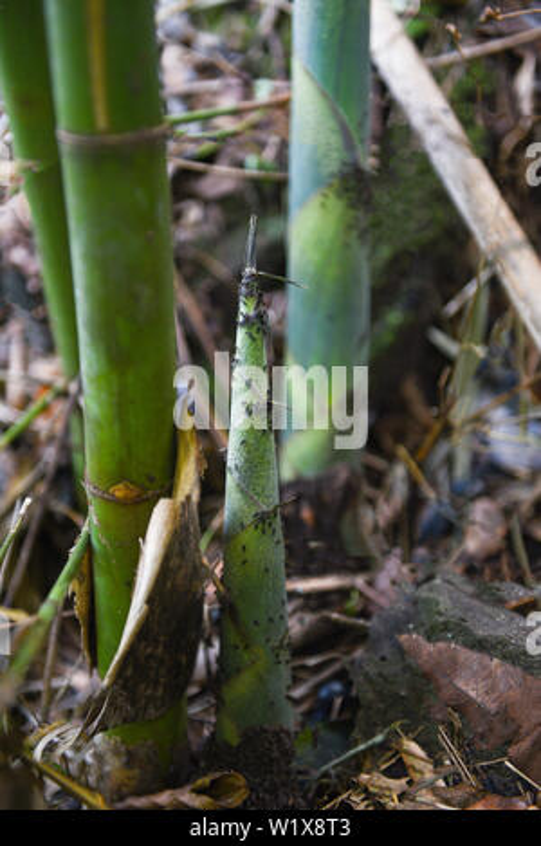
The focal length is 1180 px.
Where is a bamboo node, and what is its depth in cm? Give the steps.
Position in the image: (123, 493)
Edges: (85, 489), (165, 493)
Apparent span = sqrt((165 - 85)**2 + (493 - 489)**2) = 80 px
Physical span ~ 3.7 cm
Depth = focal length * physical span / apparent span = 1180 * 3.7 / 80 = 54.6 cm
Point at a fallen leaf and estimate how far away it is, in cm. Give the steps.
Position in the image: (195, 794)
Edges: (118, 807), (247, 787)
Apparent span = sqrt((247 - 118)**2 + (807 - 787)**2) = 131 px
Physical span ~ 6.5 cm
Depth = focal length * physical span / apparent span = 1180 * 6.5 / 131 = 58.5 cm
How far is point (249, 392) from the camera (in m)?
0.55
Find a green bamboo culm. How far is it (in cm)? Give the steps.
Position in the image: (253, 540)
Edges: (253, 219), (256, 735)
Apparent span = sqrt((256 - 253)**2 + (735 - 219)**2) = 516 px
Physical span ~ 25.2 cm
Depth = focal length * physical span / apparent span = 1180 * 25.2 / 516 = 57.6 cm
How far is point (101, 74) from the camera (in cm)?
46.3
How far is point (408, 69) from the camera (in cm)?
76.6
